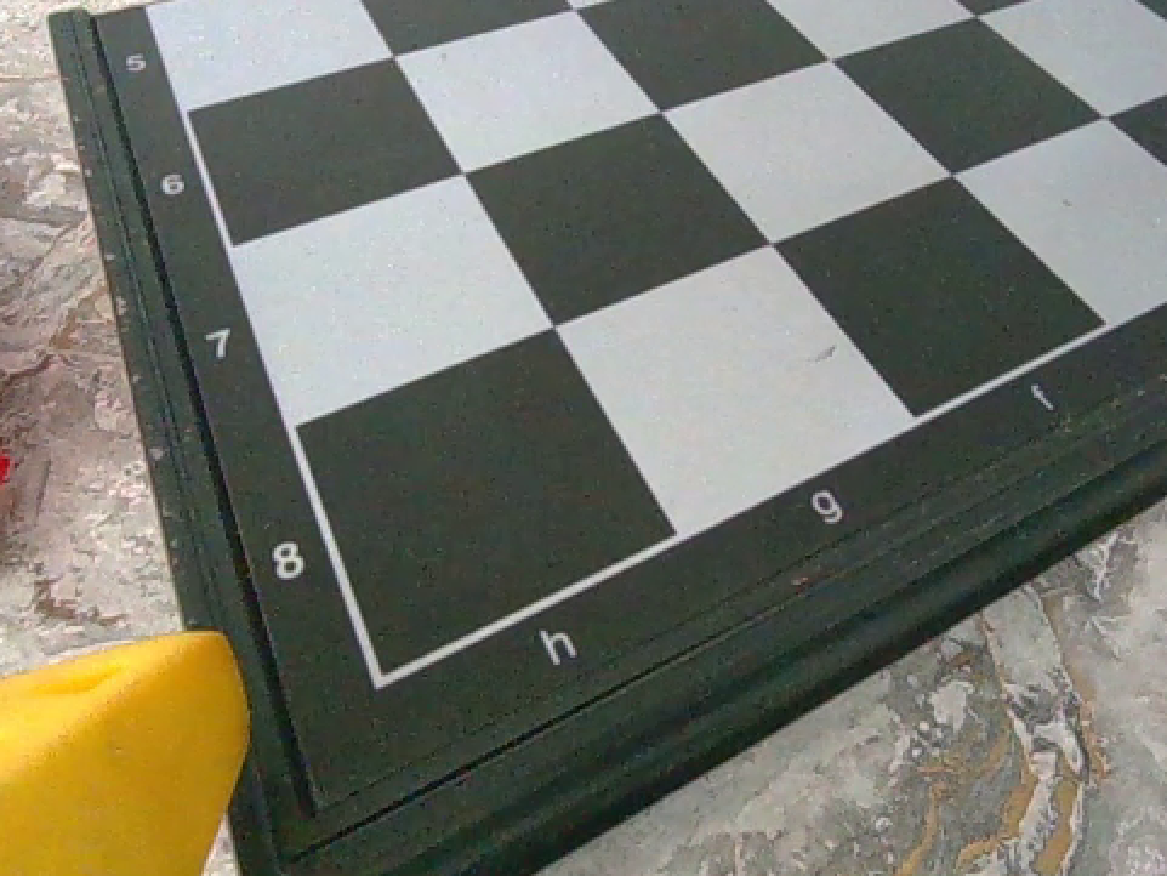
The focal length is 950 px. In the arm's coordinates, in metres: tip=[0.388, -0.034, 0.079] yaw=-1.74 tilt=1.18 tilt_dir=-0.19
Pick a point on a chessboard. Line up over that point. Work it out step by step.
Chessboard: pixel (724, 219)
Going straight down, the gripper lands at: (694, 837)
Error right in the image: about 0.005 m
Error up in the image: about 0.086 m
Image right, in the arm's axes = (cos(yaw), sin(yaw)) = (cos(-1.74), sin(-1.74)) = (-0.168, -0.986)
Image up, in the arm's axes = (-sin(yaw), cos(yaw)) = (0.986, -0.168)
Move = error right * image right + error up * image up = 0.005 * (-0.168, -0.986) + 0.086 * (0.986, -0.168) = (0.084, -0.019) m
Target = tip + move = (0.388, -0.034) + (0.084, -0.019) = (0.472, -0.053) m
Distance to move = sqrt(0.084^2 + (-0.019)^2) = 0.086 m
Lined up before the move (within 0.02 m)? 0.086 >= 0.02, so no
